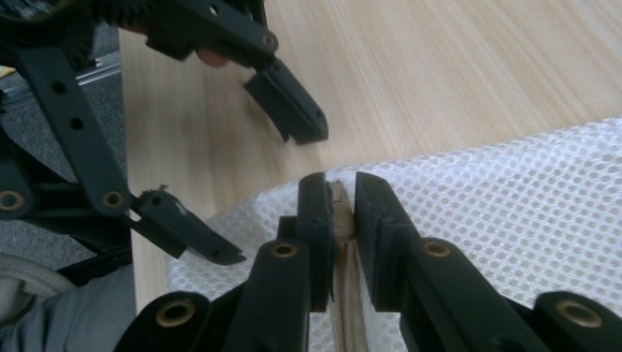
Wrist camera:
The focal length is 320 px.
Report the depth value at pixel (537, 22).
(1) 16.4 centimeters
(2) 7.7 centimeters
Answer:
(1)
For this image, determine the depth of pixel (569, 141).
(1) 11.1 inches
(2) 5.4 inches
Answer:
(2)
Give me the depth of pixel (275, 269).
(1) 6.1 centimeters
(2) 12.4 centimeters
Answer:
(1)
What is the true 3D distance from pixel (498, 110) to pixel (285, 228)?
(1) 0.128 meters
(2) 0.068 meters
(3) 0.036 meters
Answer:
(1)
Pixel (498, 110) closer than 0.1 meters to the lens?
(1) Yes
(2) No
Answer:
(2)
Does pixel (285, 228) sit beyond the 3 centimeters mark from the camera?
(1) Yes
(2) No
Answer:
(1)
